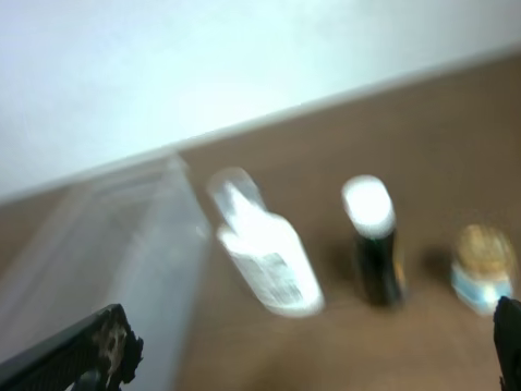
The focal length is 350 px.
would 0.08 m of forward travel leave the gripper short of the white bottle
A: No B: Yes
Answer: B
would 0.2 m of forward travel leave the gripper short of the small gold-lidded jar
A: Yes B: No
Answer: B
would 0.4 m of forward travel leave the gripper short of the white cap at pixel <364, 194>
A: No B: Yes
Answer: A
Relative to my fingertips, how far to the side is the white cap at pixel <364, 194>?
A: right 0.05 m B: left 0.05 m
Answer: A
